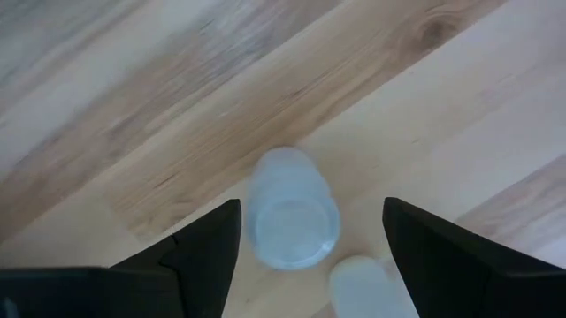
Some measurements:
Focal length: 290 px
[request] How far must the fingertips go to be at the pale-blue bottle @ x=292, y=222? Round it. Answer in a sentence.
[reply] I estimate 1 inch.
